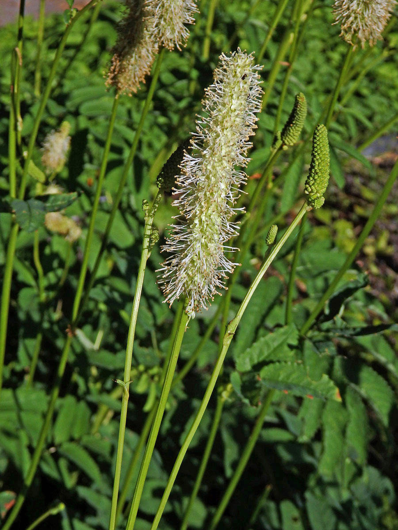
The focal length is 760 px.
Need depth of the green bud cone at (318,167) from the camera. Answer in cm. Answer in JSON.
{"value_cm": 22.6}

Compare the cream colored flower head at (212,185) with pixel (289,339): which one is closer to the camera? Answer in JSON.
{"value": "cream colored flower head at (212,185)"}

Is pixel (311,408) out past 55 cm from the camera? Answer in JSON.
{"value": false}

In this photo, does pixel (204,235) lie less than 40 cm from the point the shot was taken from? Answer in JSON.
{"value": true}

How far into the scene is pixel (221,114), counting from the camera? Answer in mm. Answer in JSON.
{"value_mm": 214}

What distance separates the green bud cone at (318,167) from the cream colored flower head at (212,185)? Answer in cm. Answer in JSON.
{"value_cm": 3.4}

